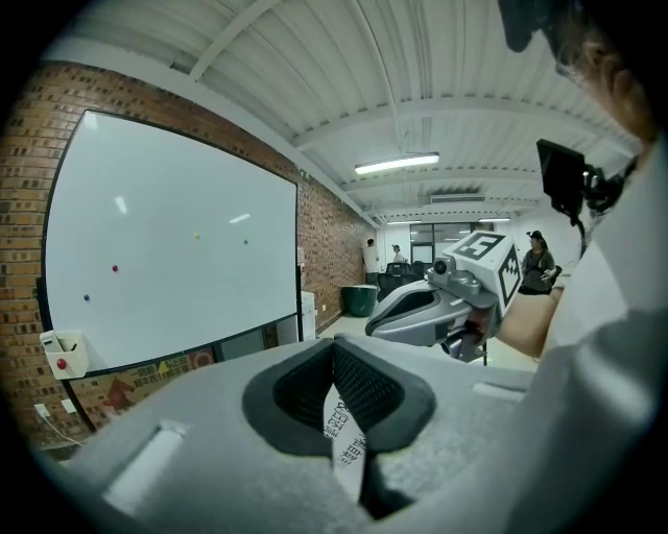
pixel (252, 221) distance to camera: 70.1 centimetres
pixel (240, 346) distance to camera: 79.0 centimetres
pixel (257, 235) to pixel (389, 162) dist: 191.7 centimetres
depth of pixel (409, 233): 428.4 centimetres
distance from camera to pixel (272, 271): 82.0 centimetres
